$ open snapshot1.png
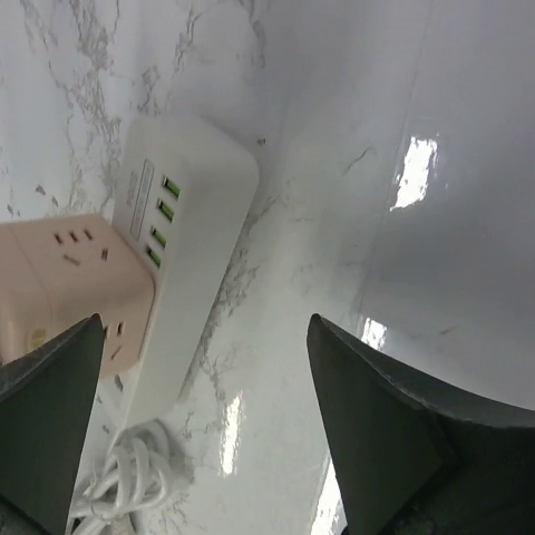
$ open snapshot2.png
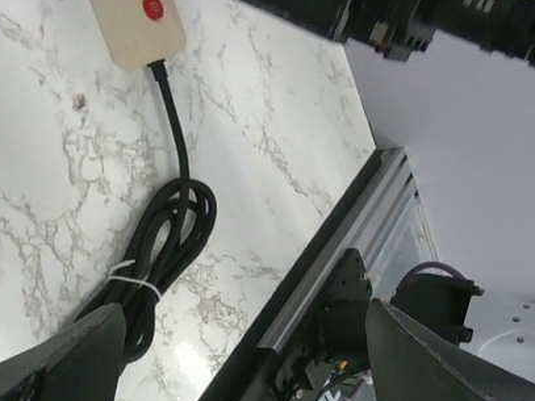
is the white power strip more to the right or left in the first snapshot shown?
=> left
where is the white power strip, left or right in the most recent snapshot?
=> left
